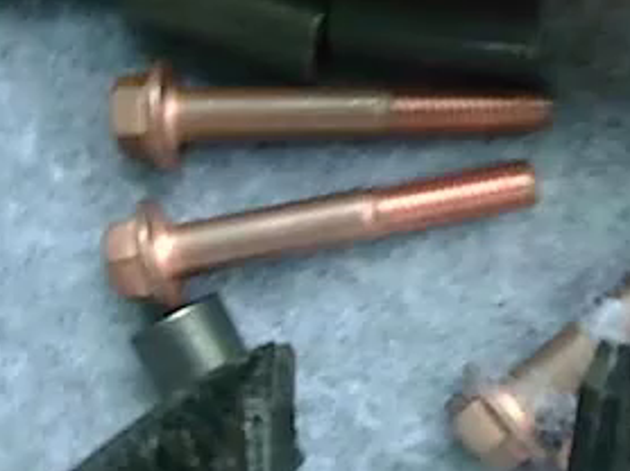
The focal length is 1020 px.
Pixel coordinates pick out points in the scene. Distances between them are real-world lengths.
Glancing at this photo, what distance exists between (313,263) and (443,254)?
23 millimetres

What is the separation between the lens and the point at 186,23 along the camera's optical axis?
17.1 centimetres

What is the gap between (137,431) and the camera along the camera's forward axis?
109 millimetres

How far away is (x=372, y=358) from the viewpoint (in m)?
0.184

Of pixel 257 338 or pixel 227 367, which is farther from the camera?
pixel 257 338

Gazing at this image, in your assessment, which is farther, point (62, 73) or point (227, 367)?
point (62, 73)

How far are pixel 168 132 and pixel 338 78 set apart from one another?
31mm

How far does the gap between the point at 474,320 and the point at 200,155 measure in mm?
58

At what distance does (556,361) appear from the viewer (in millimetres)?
170

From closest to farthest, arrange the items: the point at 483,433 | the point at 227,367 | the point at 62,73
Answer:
the point at 227,367 → the point at 483,433 → the point at 62,73

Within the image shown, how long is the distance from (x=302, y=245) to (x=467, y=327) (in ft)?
0.108

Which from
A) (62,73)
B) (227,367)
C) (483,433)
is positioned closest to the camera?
(227,367)

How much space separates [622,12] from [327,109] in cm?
5.4

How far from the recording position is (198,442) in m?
0.110

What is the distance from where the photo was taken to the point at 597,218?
175mm

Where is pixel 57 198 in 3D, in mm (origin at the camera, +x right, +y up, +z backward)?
(-47, 7, -191)

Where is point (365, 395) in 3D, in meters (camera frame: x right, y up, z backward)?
(0.009, -0.029, -0.184)

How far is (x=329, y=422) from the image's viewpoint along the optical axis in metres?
0.186

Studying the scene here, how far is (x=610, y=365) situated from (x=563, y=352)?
46 mm

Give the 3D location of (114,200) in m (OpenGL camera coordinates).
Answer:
(-0.037, 0.007, -0.189)

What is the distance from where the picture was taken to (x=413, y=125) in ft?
0.570

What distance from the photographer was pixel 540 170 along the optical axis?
0.580ft
